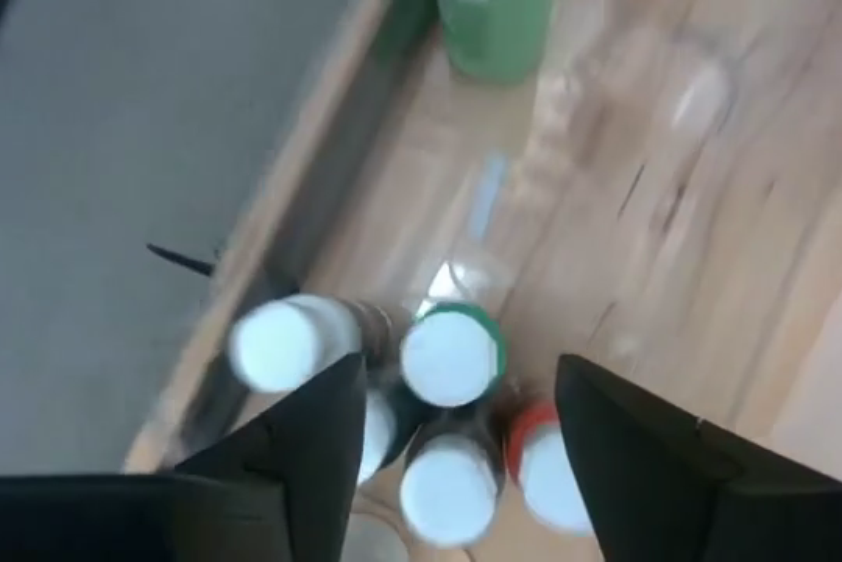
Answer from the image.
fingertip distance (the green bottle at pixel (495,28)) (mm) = 147
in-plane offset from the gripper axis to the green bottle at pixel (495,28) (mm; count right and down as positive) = (16, -83)
